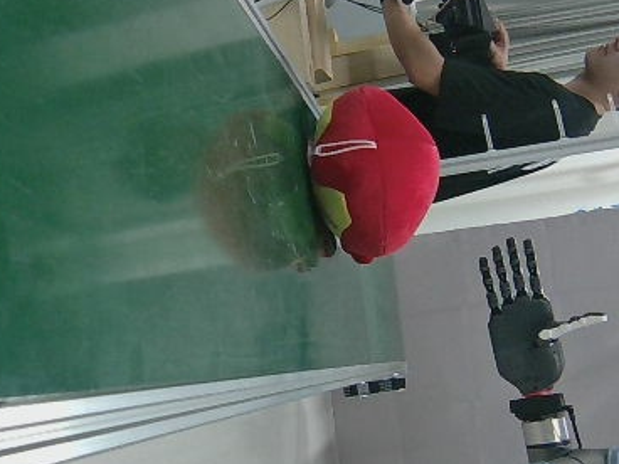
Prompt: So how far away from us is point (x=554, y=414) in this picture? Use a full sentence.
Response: The picture puts point (x=554, y=414) at a depth of 119.8 cm.

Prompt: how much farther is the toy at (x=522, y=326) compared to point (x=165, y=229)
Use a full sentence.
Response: In this image, the toy at (x=522, y=326) is behind point (x=165, y=229) by roughly 93.7 cm.

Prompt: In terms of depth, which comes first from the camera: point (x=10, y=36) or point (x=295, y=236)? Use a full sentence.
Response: In this photo, of point (x=10, y=36) and point (x=295, y=236), the one closer to the camera is point (x=10, y=36).

